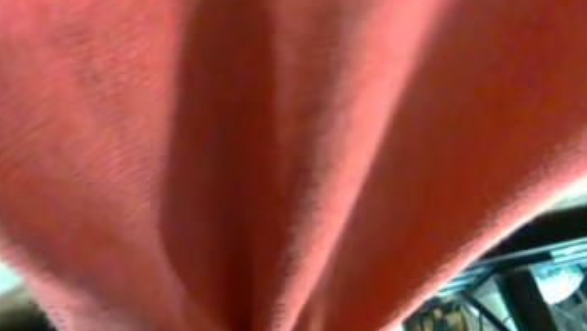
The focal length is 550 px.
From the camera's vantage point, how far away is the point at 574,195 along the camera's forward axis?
0.352 metres

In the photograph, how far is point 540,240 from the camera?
1.189 feet

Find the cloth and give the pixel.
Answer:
[277,125]

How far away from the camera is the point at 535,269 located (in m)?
0.382

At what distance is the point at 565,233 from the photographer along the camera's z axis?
0.369m

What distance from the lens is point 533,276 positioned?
389 mm
